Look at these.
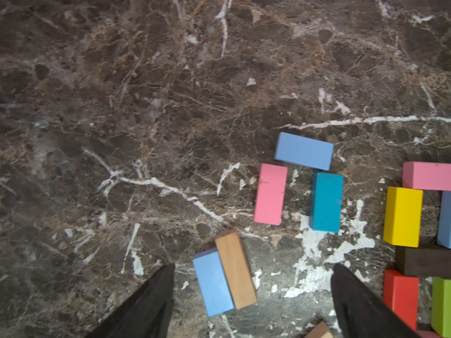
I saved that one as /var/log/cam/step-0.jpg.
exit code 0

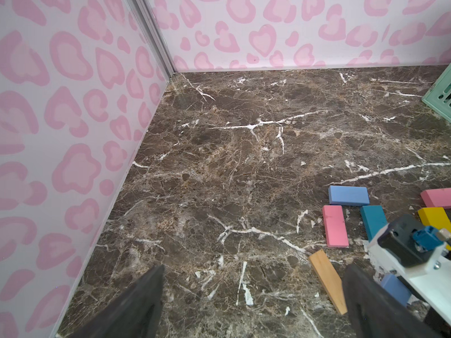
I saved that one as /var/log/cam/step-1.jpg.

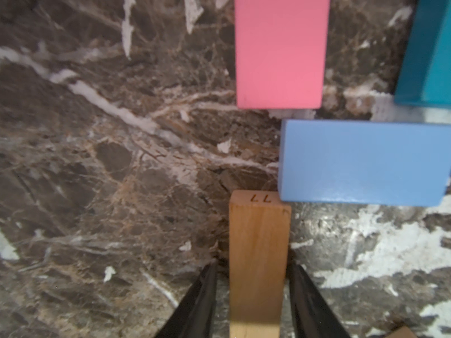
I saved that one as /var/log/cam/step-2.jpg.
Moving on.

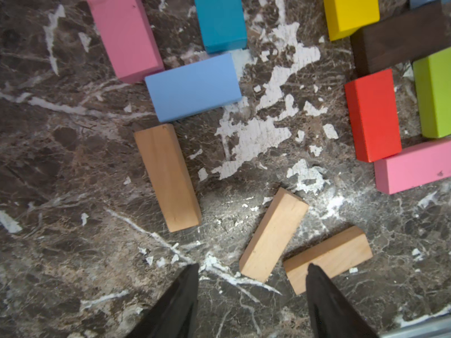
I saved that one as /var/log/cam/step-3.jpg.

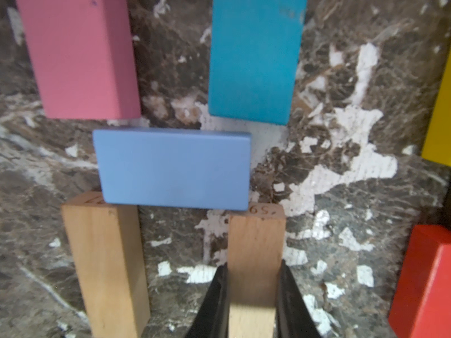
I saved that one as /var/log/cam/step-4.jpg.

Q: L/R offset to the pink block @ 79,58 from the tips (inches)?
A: Left 2.3 inches
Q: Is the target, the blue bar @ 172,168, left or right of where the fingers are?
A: Left
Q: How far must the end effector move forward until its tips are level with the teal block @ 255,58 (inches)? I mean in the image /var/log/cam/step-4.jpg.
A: Approx. 0.4 inches
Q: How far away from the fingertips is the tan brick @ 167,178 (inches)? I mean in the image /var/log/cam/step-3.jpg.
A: Approx. 3.5 inches
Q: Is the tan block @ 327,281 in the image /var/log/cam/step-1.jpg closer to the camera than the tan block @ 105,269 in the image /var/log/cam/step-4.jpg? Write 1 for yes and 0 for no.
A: 0
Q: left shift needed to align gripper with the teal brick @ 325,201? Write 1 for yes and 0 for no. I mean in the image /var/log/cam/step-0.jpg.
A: 0
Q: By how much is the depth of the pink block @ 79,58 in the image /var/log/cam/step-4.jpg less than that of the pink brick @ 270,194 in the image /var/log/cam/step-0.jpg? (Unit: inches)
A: 5.5 inches
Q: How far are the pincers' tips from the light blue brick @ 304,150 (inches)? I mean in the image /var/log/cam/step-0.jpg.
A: Approx. 5.6 inches
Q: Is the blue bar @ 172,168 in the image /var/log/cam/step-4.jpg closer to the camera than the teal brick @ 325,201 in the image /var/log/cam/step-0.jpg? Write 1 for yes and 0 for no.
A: 1
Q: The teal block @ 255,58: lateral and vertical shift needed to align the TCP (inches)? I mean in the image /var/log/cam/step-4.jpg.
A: Right 0.0 inches / up 3.6 inches
